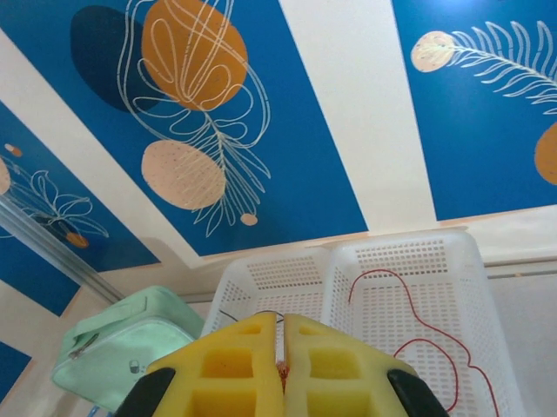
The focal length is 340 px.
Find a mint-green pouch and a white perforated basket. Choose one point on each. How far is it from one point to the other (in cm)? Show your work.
Mint-green pouch: pixel (109, 351), depth ≈ 63.1 cm
White perforated basket: pixel (439, 265), depth ≈ 66.0 cm
Gap across the image ≈ 64.7 cm
Depth gap = 66.0 − 63.1 = 2.9 cm
Total distance = √(gap across the image² + depth gap²) = √(64.7² + 2.9²) = 64.8 cm
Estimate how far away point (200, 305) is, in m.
0.93
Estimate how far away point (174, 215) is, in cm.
74.8
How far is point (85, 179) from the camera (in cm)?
71.9
